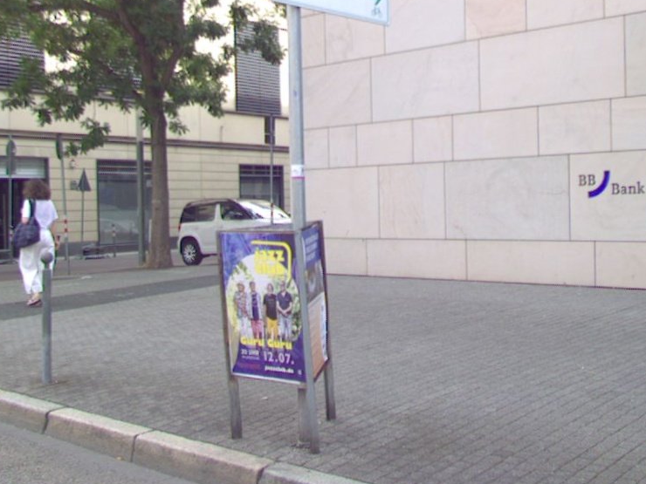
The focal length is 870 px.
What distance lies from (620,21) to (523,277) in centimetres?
350

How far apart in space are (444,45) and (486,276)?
3.31 metres

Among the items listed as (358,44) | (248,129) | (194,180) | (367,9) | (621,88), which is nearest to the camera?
(367,9)

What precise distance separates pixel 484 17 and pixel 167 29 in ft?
25.6

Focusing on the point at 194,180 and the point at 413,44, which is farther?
the point at 194,180

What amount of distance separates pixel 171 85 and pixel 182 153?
15.7 metres

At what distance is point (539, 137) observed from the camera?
11.6 m

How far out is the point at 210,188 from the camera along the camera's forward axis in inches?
1461

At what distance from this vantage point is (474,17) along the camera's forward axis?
1209 cm

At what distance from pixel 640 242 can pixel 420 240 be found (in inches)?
132

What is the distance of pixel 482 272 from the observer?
12.3 meters

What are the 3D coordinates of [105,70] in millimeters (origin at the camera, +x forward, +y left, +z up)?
(20635, 5118, 3966)

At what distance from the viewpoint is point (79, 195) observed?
32.0m

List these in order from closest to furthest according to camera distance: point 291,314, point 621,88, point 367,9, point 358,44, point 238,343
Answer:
point 291,314 → point 367,9 → point 238,343 → point 621,88 → point 358,44

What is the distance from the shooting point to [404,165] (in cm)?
1311

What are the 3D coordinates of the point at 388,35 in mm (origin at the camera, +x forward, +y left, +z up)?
(13212, -1021, 3091)

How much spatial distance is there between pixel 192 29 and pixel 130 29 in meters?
1.91

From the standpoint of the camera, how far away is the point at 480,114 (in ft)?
39.9

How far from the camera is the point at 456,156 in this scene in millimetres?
12473

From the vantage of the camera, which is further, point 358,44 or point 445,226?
point 358,44

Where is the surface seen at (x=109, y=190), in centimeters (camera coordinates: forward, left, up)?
(3342, 806, 192)

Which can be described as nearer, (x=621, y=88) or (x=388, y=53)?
(x=621, y=88)

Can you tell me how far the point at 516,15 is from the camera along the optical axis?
38.3 ft
